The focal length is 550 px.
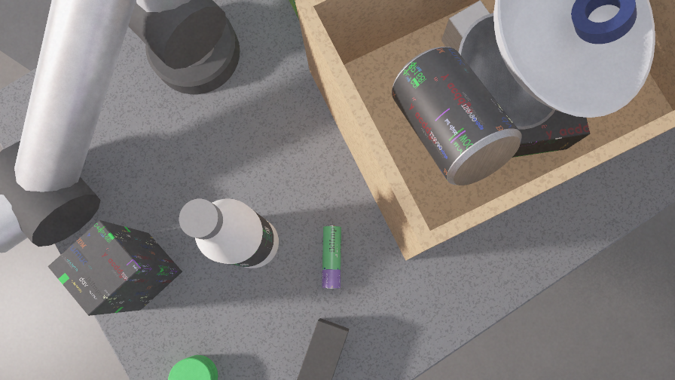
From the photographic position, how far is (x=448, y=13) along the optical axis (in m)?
0.68

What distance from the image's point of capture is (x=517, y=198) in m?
0.48

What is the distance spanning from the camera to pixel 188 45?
1.885 ft

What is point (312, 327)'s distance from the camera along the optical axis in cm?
62.8

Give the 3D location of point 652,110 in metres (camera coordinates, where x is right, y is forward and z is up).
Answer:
(0.376, 0.657, 0.095)

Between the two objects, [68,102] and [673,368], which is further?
[673,368]

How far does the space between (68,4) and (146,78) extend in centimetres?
23.6

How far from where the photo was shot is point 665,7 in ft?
1.95

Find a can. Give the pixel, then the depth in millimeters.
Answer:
[455,116], 461 millimeters

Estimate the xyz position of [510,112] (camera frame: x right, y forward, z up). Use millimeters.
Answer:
(183, 580, 82)

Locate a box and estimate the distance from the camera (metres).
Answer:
(114,269), 0.518 metres

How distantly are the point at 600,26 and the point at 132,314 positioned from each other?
590 mm

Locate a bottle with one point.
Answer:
(230, 232)

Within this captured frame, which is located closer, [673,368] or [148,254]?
[148,254]

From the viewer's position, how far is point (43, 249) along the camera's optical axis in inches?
51.61

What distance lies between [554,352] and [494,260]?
73.0 centimetres

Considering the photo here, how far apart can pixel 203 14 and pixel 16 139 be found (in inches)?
12.28

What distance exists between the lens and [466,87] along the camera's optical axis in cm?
47.1

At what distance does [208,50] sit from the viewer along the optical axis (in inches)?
24.03

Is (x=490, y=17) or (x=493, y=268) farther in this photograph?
(x=493, y=268)
